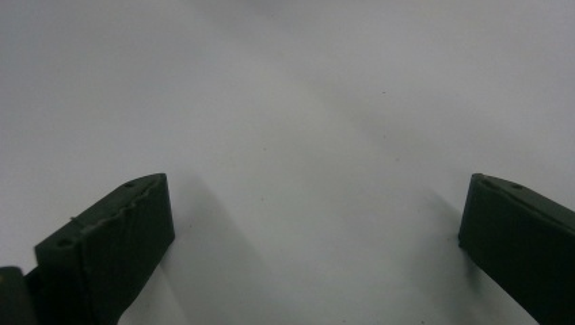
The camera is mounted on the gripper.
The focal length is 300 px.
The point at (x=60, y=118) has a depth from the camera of 0.12 m.
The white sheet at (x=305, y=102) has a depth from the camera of 0.12 m.
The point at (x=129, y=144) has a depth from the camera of 0.11 m.
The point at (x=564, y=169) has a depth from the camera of 0.10 m.
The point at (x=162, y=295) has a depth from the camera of 0.09 m.
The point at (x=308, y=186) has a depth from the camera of 0.10 m.
